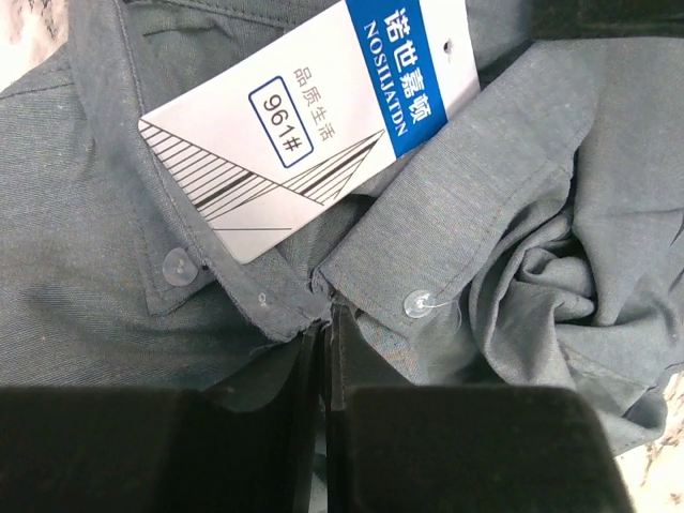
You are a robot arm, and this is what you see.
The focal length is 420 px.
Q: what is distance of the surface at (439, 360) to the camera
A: 16.3 centimeters or so.
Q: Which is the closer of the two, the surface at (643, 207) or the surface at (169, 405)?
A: The nearer one is the surface at (169, 405).
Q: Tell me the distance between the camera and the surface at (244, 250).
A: It's about 11.8 centimeters away.
